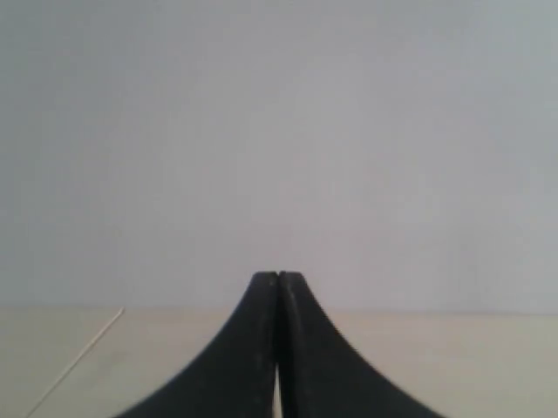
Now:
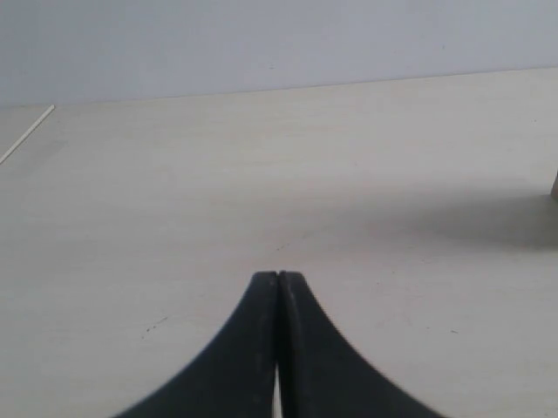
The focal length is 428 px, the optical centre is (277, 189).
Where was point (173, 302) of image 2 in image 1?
out of view
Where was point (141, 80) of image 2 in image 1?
[204, 292]
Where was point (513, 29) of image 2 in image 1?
[551, 275]
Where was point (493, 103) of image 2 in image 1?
[541, 352]
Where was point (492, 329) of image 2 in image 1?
out of view
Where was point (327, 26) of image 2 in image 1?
[374, 260]
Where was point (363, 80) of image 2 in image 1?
[408, 308]
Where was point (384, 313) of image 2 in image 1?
out of view
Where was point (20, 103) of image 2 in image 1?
[95, 304]
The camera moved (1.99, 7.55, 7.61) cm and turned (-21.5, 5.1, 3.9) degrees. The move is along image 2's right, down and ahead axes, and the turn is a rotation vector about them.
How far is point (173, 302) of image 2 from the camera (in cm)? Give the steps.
Match in image 1: out of view, so can't triangulate
Depth by eye: about 34.6 cm
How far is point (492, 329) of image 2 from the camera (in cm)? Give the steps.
Match in image 1: out of view, so can't triangulate
Depth by eye: about 30.0 cm
